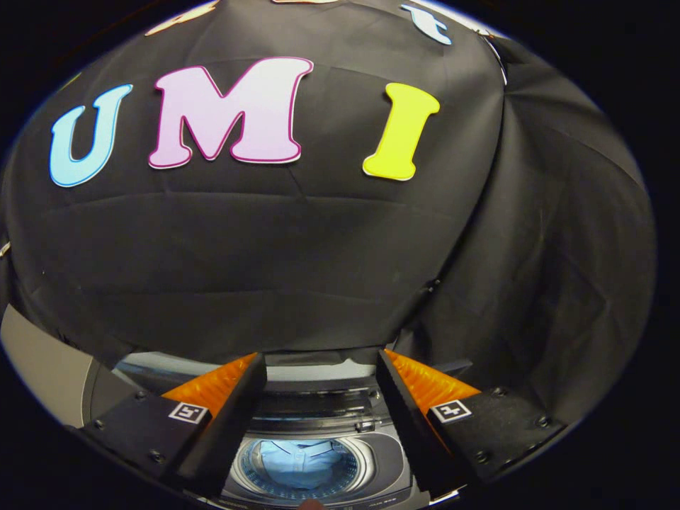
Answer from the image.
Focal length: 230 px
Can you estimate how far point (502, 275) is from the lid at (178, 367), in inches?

~57.4 inches.

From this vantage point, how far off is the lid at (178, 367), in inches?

~32.7 inches.

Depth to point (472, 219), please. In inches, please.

~25.7 inches.

